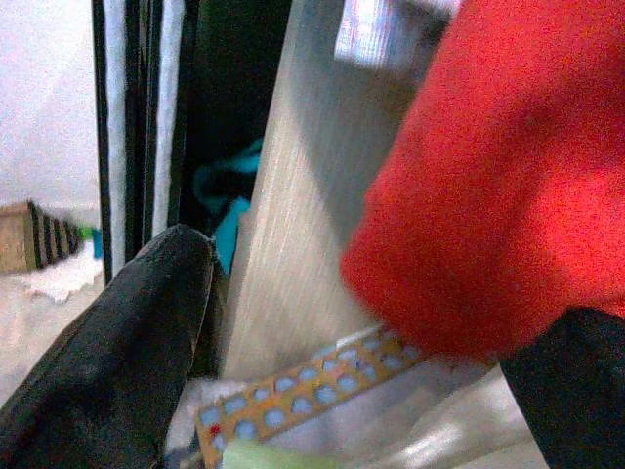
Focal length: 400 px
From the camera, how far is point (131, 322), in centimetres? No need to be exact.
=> about 6 cm
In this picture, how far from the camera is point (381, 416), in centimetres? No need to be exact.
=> about 48 cm
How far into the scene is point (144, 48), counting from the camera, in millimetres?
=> about 243 mm
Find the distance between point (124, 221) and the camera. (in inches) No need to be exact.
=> about 12 in
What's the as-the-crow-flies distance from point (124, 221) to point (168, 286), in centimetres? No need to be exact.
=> about 27 cm
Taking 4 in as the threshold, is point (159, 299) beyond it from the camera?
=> nope
